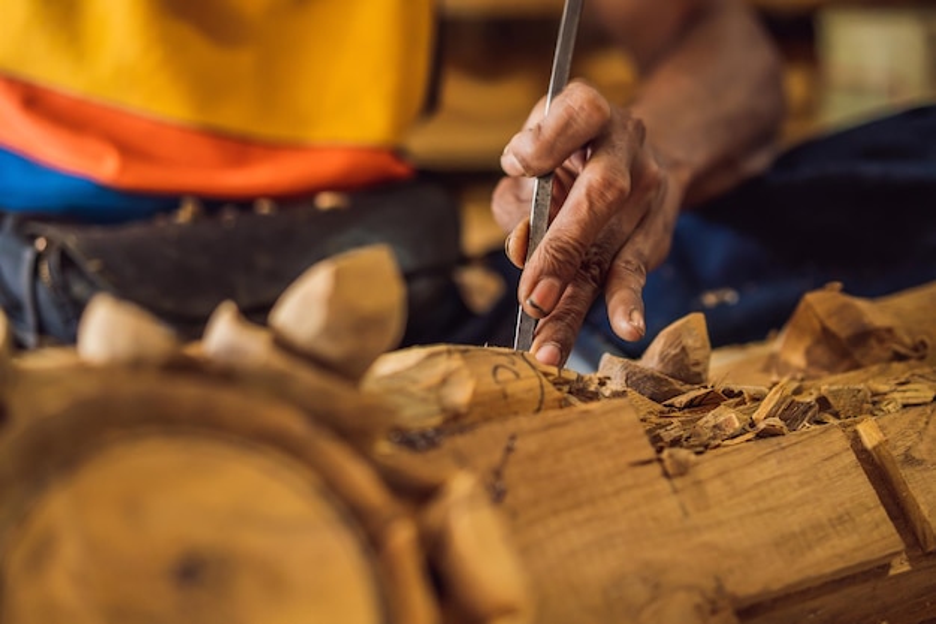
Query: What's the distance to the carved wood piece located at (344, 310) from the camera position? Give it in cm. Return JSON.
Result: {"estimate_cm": 76.5}
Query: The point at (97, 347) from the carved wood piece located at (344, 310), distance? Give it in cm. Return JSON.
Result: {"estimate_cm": 11.6}
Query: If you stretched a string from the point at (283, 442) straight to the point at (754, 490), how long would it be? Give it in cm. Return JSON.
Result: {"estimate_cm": 29.2}
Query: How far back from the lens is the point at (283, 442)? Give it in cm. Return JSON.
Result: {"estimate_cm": 73.2}
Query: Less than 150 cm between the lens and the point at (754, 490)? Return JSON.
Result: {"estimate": true}
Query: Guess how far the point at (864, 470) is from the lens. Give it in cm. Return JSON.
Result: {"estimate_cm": 95.3}
